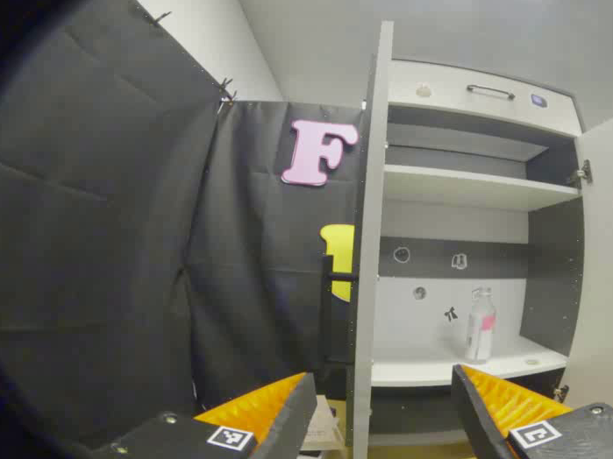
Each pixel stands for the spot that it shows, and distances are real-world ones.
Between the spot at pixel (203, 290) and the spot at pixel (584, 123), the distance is 1367 mm.
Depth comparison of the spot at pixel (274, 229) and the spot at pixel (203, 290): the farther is the spot at pixel (274, 229).
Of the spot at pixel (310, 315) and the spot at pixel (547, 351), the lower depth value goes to the spot at pixel (547, 351).
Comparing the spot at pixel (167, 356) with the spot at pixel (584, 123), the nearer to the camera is the spot at pixel (584, 123).
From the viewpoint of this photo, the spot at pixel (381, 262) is 744 mm away.
